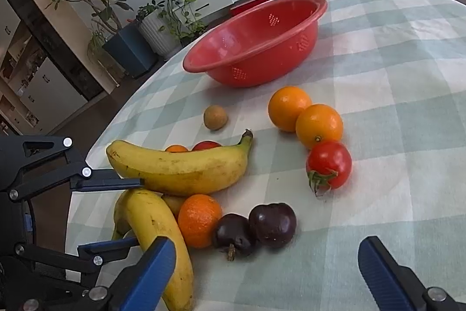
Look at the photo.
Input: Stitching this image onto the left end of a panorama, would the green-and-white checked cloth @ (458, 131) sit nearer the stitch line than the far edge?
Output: yes
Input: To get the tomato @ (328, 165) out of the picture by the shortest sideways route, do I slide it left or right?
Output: right
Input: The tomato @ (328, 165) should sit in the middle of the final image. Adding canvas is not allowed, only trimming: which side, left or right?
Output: left
